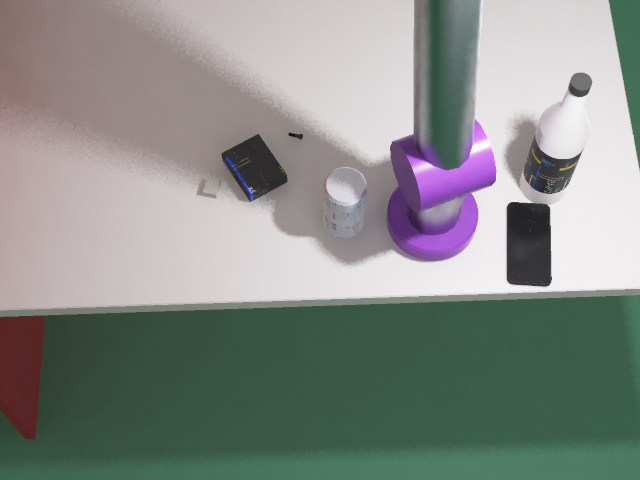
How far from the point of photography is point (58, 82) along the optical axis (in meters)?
1.920

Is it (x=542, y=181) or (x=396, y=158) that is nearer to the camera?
(x=396, y=158)

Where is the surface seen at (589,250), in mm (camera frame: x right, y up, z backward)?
(427, -17, -1781)

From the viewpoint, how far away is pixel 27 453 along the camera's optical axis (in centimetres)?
233.6

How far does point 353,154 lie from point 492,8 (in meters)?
0.387

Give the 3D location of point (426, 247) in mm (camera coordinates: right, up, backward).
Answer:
(165, -12, -1745)

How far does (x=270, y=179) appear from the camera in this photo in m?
1.808

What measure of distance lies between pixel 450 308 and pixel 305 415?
400mm

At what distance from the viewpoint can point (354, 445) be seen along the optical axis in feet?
7.684

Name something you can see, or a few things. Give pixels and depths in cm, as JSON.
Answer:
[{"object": "phone", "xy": [529, 244], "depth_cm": 177.7}, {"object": "can", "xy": [344, 202], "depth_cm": 168.2}]

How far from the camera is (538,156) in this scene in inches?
67.20

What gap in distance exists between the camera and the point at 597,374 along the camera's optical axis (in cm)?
240.8

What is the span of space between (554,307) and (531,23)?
744 millimetres

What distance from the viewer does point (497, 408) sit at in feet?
7.796

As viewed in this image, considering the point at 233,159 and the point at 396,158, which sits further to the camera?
the point at 233,159

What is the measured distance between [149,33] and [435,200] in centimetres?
66.0

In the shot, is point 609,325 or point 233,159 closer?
point 233,159

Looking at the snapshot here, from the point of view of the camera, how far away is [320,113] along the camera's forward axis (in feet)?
6.207
